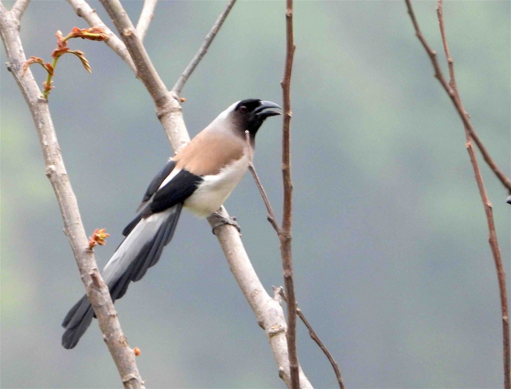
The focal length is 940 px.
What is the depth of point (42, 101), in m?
0.987
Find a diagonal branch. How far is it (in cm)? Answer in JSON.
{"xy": [260, 186], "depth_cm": 93.9}
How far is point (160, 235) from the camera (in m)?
1.428
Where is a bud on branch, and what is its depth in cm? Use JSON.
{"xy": [63, 50], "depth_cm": 99.6}
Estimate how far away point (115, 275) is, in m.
1.294
